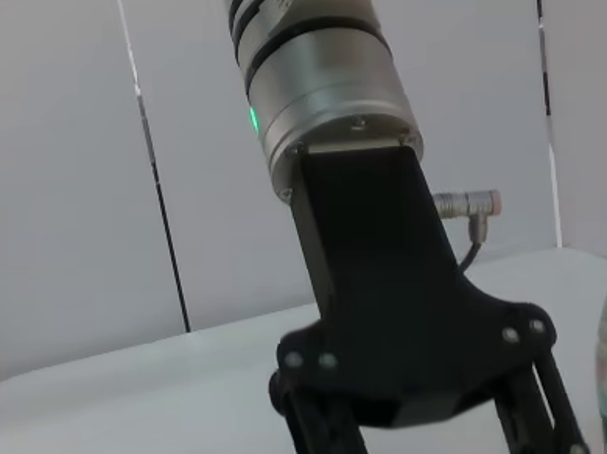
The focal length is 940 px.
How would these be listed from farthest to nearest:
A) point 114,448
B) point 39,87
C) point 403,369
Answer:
point 39,87 → point 114,448 → point 403,369

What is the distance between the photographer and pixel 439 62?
936 millimetres

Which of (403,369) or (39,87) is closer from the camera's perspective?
(403,369)

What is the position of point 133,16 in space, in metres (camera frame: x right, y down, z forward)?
(-0.155, -0.191, 0.869)

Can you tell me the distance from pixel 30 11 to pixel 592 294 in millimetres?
555

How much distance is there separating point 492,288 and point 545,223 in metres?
0.14

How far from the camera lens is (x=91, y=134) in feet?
2.90

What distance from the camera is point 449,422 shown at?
634mm

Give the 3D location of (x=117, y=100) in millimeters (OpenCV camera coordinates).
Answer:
(-173, -118, 883)

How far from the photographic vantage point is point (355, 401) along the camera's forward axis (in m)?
0.29

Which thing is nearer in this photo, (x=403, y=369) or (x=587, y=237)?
(x=403, y=369)

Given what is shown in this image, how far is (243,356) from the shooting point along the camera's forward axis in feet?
2.73

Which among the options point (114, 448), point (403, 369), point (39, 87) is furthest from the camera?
point (39, 87)

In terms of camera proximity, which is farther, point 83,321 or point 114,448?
point 83,321

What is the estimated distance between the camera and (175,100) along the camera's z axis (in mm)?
893

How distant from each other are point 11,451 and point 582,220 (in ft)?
1.91

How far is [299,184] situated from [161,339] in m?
0.60

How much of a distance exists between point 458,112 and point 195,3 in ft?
0.92

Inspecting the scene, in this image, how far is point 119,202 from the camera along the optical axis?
90.3 centimetres

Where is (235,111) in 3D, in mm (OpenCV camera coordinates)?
(-65, -111, 905)

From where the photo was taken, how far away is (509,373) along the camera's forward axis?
0.983ft

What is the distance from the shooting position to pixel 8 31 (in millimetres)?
847

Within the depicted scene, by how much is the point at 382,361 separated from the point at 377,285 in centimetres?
2.8
